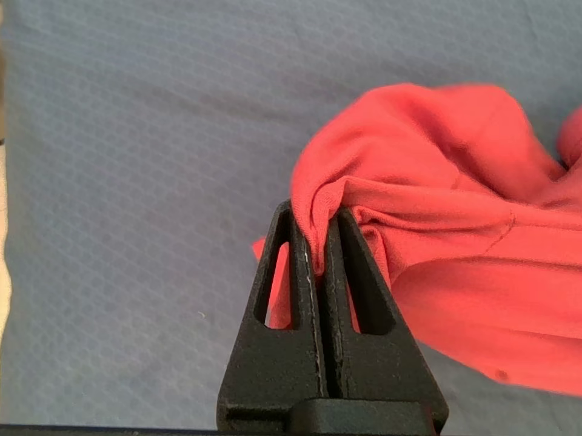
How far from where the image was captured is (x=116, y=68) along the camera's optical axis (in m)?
0.24

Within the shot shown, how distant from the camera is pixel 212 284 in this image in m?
0.20

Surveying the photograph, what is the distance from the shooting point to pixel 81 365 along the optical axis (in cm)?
20.7

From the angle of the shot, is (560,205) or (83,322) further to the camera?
(83,322)

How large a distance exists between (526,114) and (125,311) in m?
0.23

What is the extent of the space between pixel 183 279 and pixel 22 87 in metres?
0.17

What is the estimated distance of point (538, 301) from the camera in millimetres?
157

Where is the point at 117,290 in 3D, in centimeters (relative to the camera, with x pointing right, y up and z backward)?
(-9.3, -3.9, -20.9)

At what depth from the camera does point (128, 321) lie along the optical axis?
20.5 centimetres

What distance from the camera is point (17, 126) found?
24.8cm

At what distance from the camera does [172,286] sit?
0.20 metres

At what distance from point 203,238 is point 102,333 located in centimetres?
7.4

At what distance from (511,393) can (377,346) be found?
0.479 ft

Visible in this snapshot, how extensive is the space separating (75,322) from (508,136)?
233mm

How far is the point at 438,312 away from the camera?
0.16m

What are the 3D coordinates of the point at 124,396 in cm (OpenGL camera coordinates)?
(-8.6, -9.2, -20.1)

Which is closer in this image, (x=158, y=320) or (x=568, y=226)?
(x=568, y=226)

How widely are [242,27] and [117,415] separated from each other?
224 millimetres

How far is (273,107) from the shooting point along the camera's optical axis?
0.22 m

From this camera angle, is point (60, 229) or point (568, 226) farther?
point (60, 229)

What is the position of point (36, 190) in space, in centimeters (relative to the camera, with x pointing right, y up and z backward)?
(-15.4, 1.7, -23.4)
